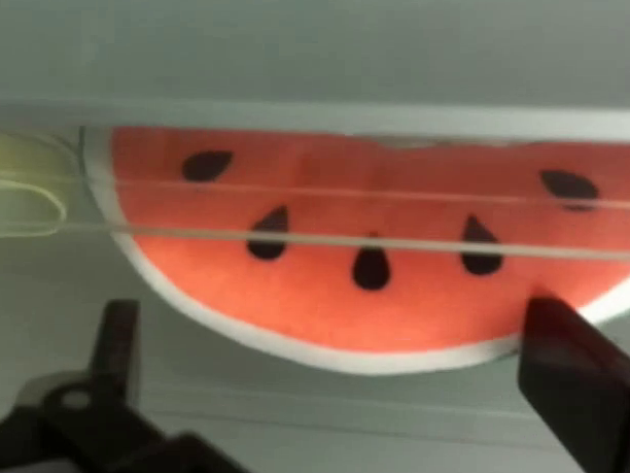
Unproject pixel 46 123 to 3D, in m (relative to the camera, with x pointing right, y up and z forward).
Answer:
(-0.034, 0.015, 0.093)

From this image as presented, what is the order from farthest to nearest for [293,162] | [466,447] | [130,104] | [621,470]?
[466,447]
[293,162]
[621,470]
[130,104]

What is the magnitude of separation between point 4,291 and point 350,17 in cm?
18.2

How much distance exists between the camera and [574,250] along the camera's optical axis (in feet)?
0.53

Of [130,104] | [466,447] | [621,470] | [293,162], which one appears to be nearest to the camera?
[130,104]

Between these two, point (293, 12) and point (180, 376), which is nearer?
point (293, 12)

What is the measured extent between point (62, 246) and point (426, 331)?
13.7 centimetres

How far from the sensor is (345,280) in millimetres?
158

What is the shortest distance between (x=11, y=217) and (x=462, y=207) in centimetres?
12.5

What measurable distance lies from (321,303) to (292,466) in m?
0.08

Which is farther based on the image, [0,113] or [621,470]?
[621,470]

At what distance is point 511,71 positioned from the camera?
9.1 cm

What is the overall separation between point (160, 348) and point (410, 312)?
0.10 m

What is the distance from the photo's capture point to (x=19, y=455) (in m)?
0.11

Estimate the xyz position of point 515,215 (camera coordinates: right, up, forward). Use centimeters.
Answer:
(3.9, 0.4, 16.2)

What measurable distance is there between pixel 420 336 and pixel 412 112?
0.08 metres

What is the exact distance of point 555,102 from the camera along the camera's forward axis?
8.9 cm

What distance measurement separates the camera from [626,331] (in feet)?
0.78

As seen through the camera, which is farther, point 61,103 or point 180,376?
point 180,376

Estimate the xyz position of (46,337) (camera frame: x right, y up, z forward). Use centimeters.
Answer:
(-8.5, -3.2, 23.0)

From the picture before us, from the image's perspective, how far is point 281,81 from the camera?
90 mm

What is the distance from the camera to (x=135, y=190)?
15.6cm

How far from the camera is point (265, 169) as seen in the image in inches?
6.32
